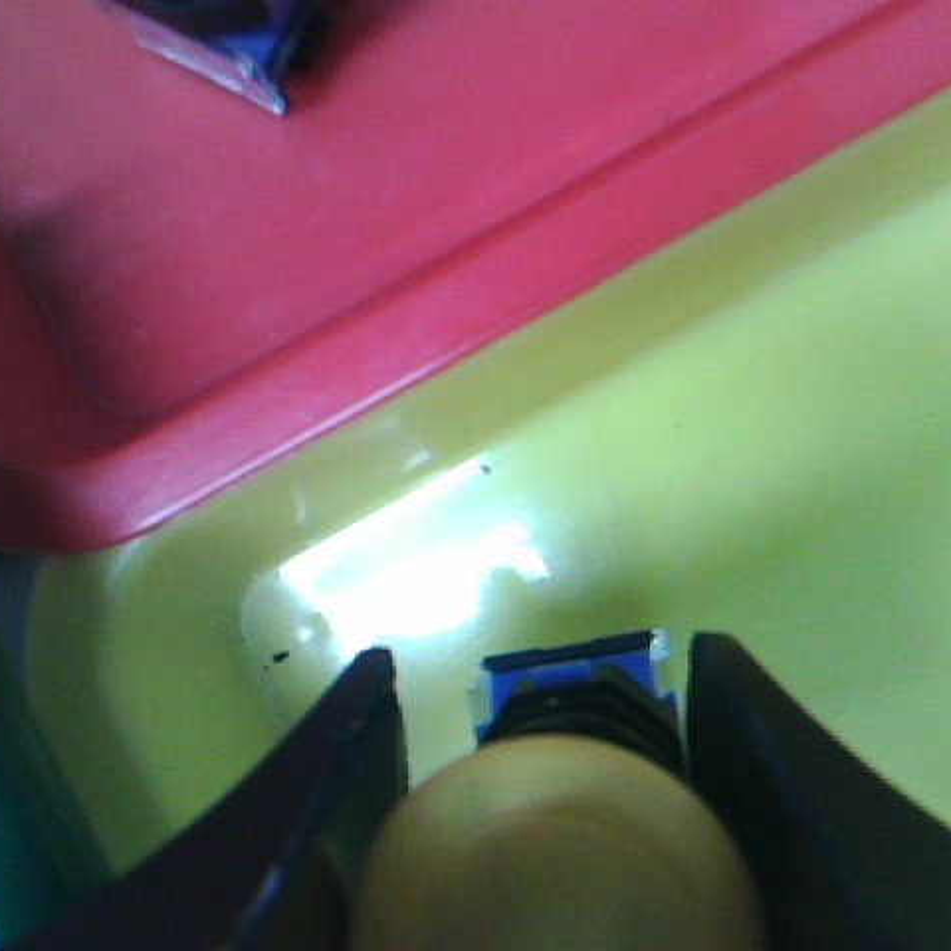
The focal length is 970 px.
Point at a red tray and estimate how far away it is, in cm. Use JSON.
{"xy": [308, 260], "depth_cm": 18.6}
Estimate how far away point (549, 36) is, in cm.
18.5
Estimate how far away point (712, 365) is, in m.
0.181
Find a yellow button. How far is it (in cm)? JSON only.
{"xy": [553, 854], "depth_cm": 8.1}
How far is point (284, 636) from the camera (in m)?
0.183
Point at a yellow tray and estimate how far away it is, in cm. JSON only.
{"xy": [900, 498], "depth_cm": 17.7}
